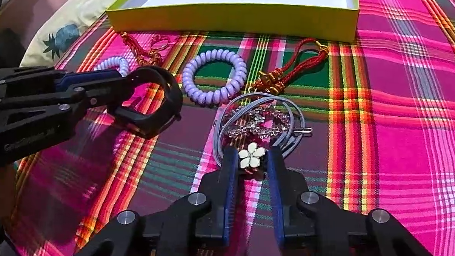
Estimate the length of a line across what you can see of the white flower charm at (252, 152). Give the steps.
True size: about 1.4 cm
Edge pixels: (252, 142), (252, 168)
Apparent size = 168 - 142 = 26 px
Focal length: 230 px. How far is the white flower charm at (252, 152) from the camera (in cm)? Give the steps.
Depth = focal length * true size / apparent size = 230 * 1.4 / 26 = 12.4 cm
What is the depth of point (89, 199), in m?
0.121
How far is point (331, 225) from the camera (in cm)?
5.9
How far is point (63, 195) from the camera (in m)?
0.122
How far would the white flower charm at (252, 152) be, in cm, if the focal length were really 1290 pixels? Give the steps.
Depth = focal length * true size / apparent size = 1290 * 1.4 / 26 = 69.5 cm
